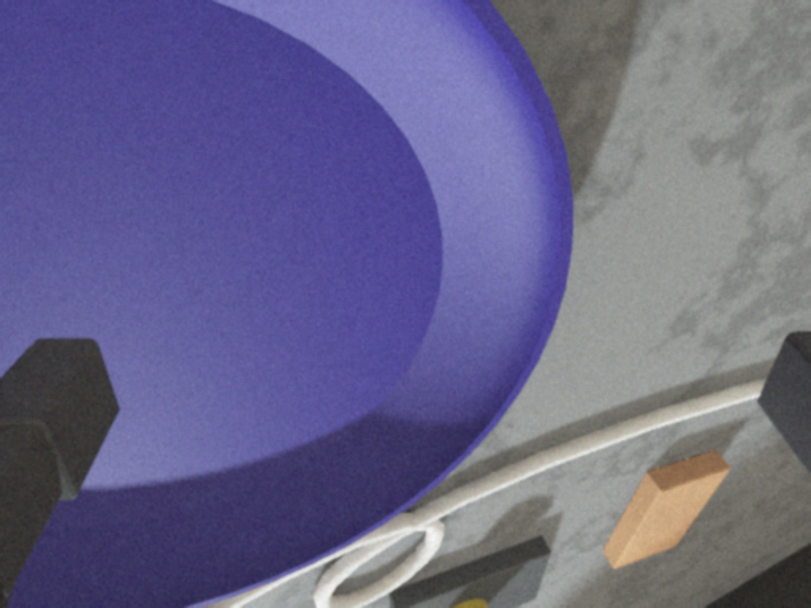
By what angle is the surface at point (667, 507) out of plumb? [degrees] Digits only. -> 90
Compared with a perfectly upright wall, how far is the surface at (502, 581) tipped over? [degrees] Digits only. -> 90
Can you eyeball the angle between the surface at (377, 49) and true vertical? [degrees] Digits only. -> 59
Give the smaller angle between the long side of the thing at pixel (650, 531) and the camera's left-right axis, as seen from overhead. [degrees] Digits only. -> 86
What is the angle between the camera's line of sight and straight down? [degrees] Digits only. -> 46
